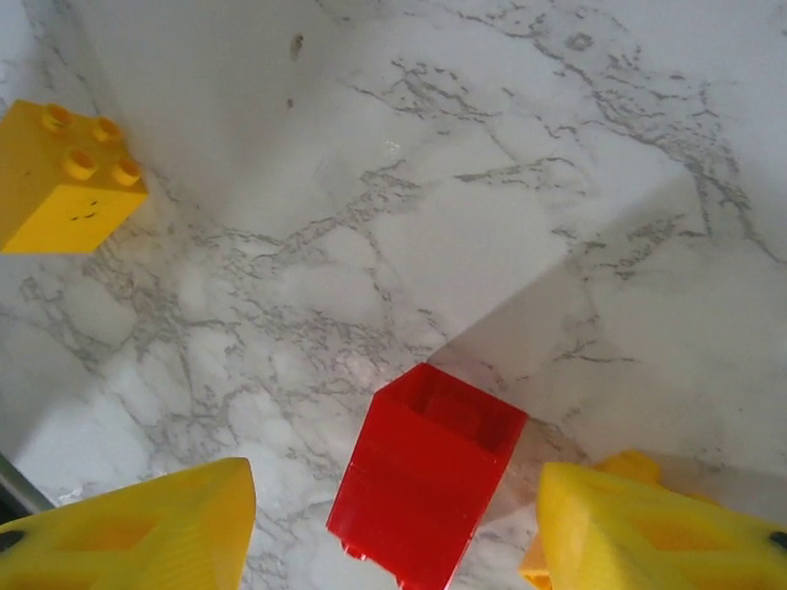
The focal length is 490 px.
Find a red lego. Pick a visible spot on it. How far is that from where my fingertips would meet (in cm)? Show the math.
Where the fingertips would meet: at (396, 485), depth: about 9.3 cm
Red lego: at (424, 486), depth: about 10.3 cm
Forward = object depth - fingertip depth = 10.3 - 9.3 = 1.0 cm
Right of the fingertips: about 0.6 cm
Down from the fingertips: about 0.4 cm
Distance = sqrt(forward^2 + right^2 + down^2) = sqrt(1.0^2 + 0.6^2 + 0.4^2) = 1.2 cm
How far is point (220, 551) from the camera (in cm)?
7.8
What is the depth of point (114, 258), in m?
0.179
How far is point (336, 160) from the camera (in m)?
0.140
